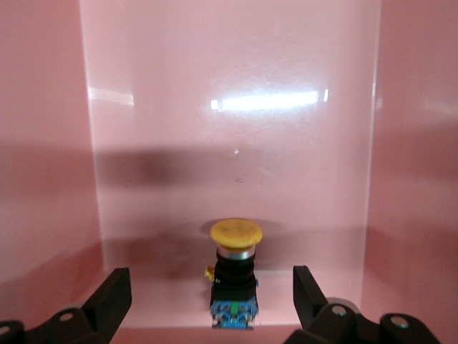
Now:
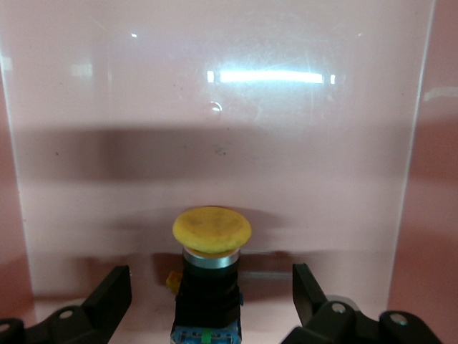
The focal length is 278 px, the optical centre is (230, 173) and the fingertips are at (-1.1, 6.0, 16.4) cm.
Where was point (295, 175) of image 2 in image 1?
[289, 190]
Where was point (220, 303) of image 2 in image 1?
[243, 284]
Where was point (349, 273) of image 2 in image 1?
[333, 264]
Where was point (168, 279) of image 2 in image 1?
[206, 270]
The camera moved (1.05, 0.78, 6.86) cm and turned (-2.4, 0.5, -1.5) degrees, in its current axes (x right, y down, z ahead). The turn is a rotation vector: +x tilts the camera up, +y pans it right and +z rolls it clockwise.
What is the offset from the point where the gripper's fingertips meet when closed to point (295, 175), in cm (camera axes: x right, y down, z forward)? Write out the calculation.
Same point in image 1: (289, 190)
Lens distortion: small, but the parallax is too slight for a reliable depth
Estimated depth ≈ 15.2 cm
Right of the camera = (x - centre x) × depth / focal length = (295 - 230) × 15.2 / 278 = 3.6 cm
Down from the camera = (y - centre y) × depth / focal length = (175 - 173) × 15.2 / 278 = 0.1 cm
From the fingertips = (right, down, depth) - fingertips = (3.6, 0.1, 15.2) - (-1.1, 6.0, 16.4) = (4.7, -5.9, -1.2) cm
Would closing now pinch that exact spot? no
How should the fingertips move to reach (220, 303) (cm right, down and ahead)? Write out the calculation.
Same point in image 1: (243, 284)
Lens distortion: small
Corrected for the turn = (243, 284) rotated by (2.4, -0.5, 1.5) degrees = (238, 271)
Disparity in y = 271 - 303 = -32 px
Pixels from centre = 271 - 173 = 98 px
Depth = (focal length × move down - pixels from centre × move ahead) / disparity = (278 × 0.78 - 98 × 6.86) / (-32) = (216.84 - 672.28) / (-32) = -455.44 / (-32) = 14.2 cm
Right of the camera = (x - centre x) × depth / focal length = (220 - 230) × 14.2 / 278 = -0.5 cm
Down from the camera = (y - centre y) × depth / focal length = (303 - 173) × 14.2 / 278 = 6.6 cm
From the fingertips = (right, down, depth) - fingertips = (-0.5, 6.6, 14.2) - (-1.1, 6.0, 16.4) = (0.6, 0.6, -2.2) cm
Would closing now pinch that exact spot? yes
